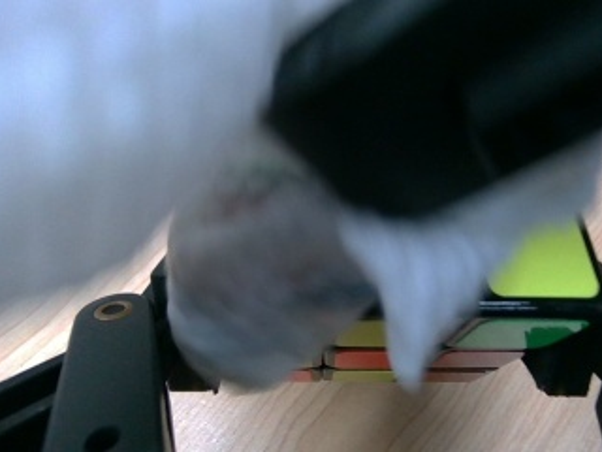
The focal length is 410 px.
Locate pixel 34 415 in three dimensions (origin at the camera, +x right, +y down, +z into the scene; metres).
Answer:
(-0.040, 0.029, 0.064)

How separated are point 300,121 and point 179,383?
0.061 metres

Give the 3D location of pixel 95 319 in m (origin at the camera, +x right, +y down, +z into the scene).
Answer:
(-0.034, 0.015, 0.068)

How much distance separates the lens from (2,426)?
6.2 centimetres

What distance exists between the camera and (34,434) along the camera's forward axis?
6.4cm

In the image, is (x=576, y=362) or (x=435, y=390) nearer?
(x=576, y=362)

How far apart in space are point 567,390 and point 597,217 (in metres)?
0.101

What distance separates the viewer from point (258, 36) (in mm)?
42

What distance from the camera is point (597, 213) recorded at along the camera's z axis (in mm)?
148

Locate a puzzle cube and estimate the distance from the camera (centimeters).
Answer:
(542, 274), 6.2 centimeters

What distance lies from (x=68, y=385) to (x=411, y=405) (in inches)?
3.95

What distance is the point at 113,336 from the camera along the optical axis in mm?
64

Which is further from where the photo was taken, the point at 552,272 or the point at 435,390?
the point at 435,390

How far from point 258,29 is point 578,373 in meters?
0.077

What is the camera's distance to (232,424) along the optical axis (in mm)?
129

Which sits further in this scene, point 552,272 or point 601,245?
point 601,245

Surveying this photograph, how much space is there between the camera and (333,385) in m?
0.130

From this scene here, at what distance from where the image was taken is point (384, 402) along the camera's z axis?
125mm
